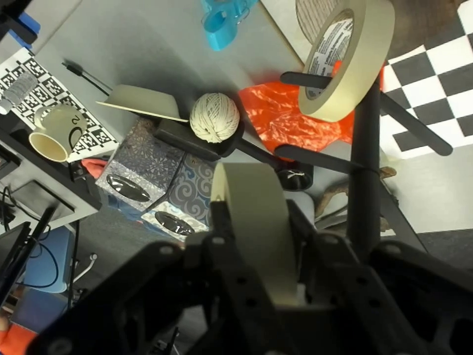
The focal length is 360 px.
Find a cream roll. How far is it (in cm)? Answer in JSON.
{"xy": [259, 222], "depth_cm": 15.4}
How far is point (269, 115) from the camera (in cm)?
57.5
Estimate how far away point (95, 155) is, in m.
0.910
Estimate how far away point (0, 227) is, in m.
1.665
